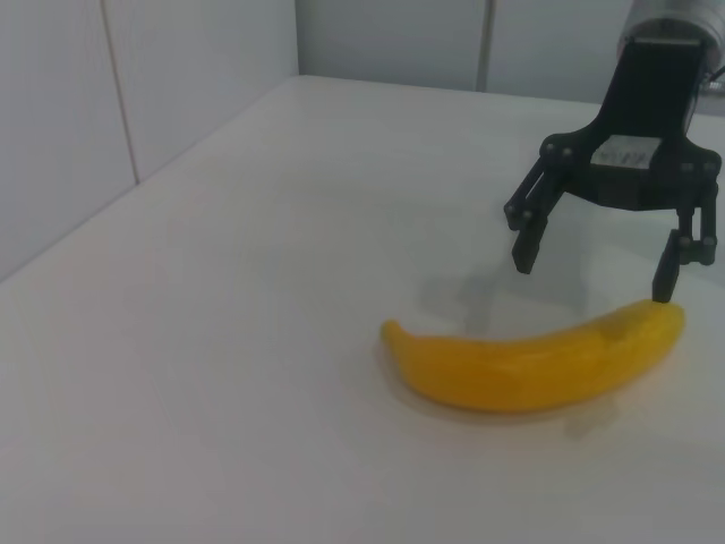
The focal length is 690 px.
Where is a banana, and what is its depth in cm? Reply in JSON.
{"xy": [531, 364], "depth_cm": 36.3}
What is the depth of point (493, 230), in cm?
54.0
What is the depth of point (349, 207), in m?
0.573
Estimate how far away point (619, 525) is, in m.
0.315
